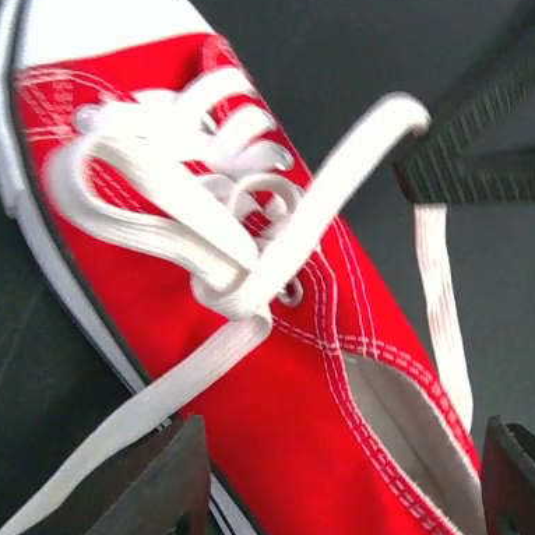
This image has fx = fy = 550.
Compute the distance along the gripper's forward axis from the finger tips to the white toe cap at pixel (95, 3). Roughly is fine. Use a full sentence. The forward offset of the white toe cap at pixel (95, 3) from the gripper's fingertips along the tool axis is 0.12m.
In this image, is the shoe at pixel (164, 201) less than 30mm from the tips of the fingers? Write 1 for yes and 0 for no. 0
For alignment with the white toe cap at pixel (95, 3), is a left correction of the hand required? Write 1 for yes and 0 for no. 1
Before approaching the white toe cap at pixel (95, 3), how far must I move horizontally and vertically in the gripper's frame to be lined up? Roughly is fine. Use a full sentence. The in-plane displacement from the gripper axis to the white toe cap at pixel (95, 3) amounts to 0.08m left and 0.07m up.
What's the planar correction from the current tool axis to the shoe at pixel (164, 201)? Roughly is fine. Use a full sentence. In the gripper's frame, pointing the fingers straight at the shoe at pixel (164, 201) calls for a shift of 0.04m left and 0.04m up.
